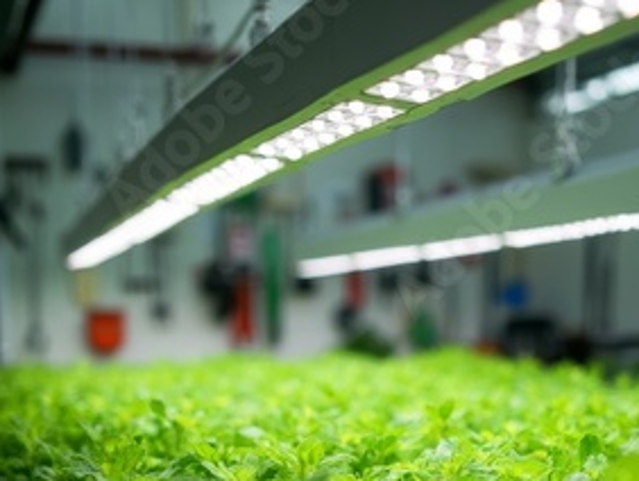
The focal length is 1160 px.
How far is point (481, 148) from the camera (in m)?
5.132
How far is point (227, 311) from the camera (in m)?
4.495
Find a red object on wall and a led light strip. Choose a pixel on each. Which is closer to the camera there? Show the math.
Red object on wall: pixel (243, 311), depth ≈ 446.5 cm
Led light strip: pixel (234, 178), depth ≈ 184.0 cm
Depths: 184.0 < 446.5
Answer: led light strip
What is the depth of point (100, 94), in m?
4.355
